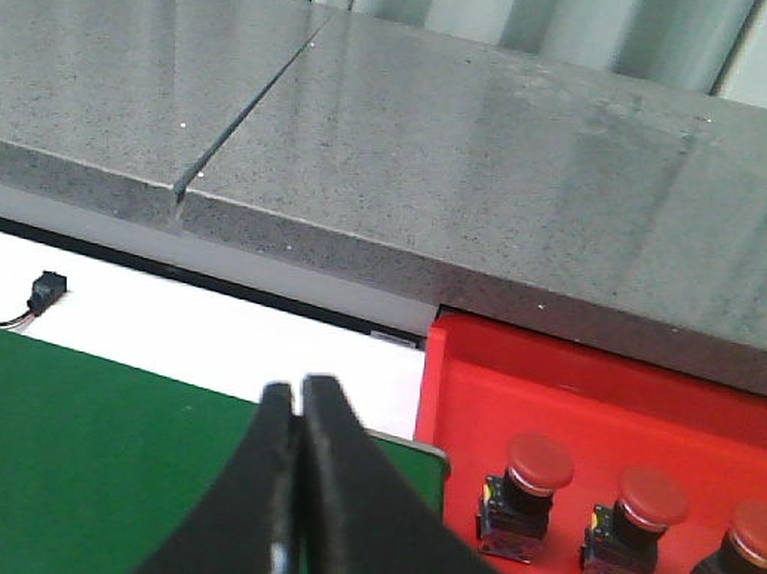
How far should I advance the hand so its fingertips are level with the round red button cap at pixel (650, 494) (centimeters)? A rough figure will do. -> The round red button cap at pixel (650, 494) is 24cm ahead.
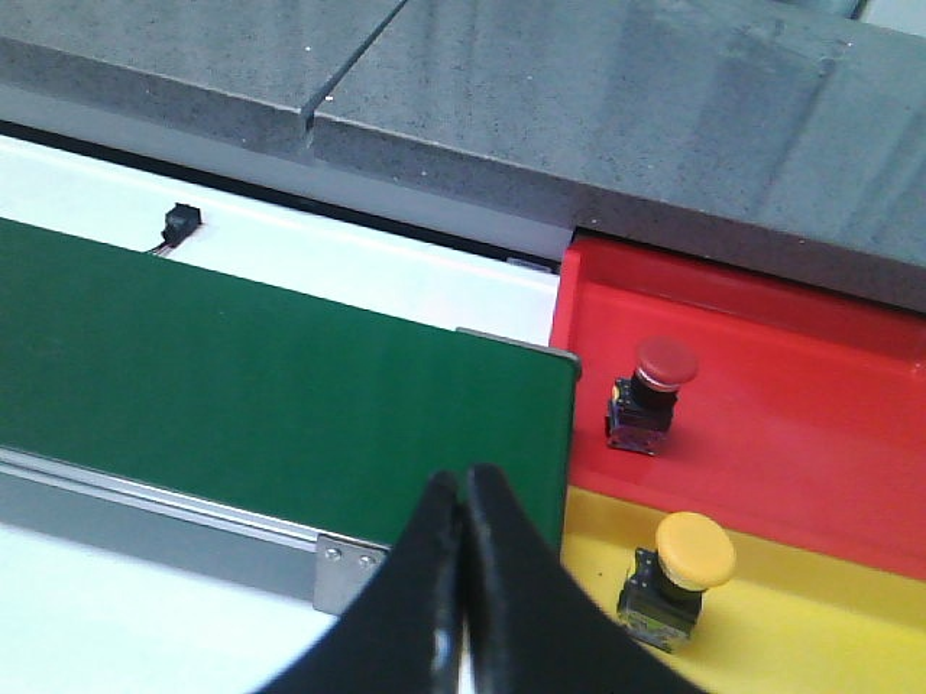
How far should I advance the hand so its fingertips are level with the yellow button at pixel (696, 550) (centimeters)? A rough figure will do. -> The yellow button at pixel (696, 550) is 18cm ahead.
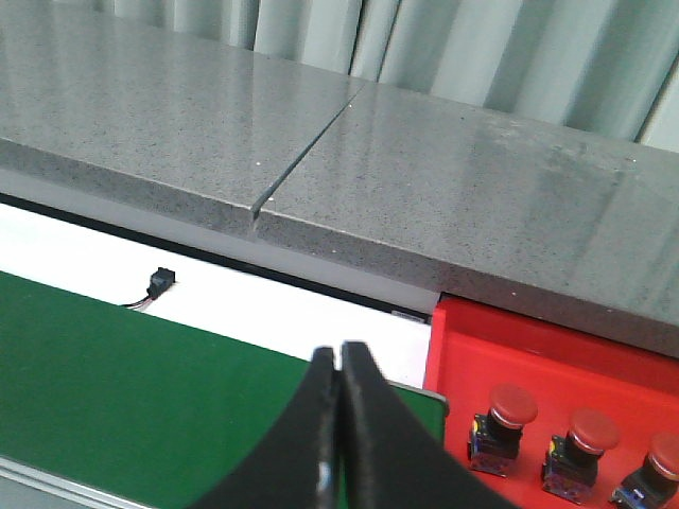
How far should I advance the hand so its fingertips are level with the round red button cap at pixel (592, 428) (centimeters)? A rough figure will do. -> The round red button cap at pixel (592, 428) is 24cm ahead.
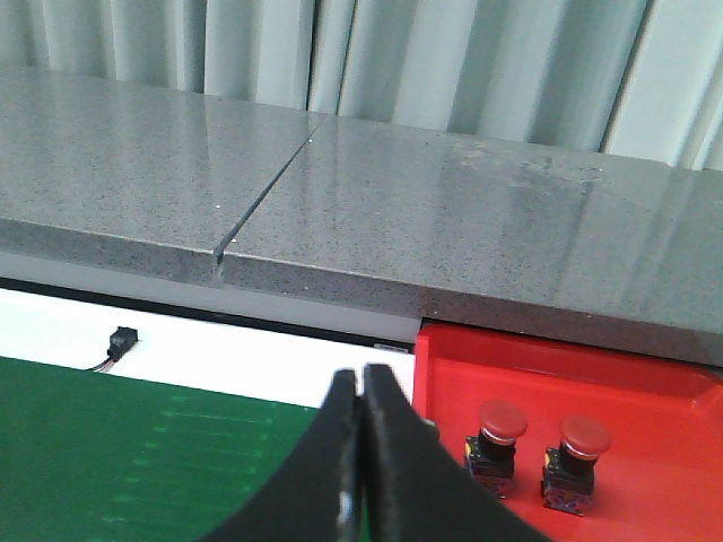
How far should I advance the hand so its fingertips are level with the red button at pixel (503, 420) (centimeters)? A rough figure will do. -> The red button at pixel (503, 420) is 26cm ahead.
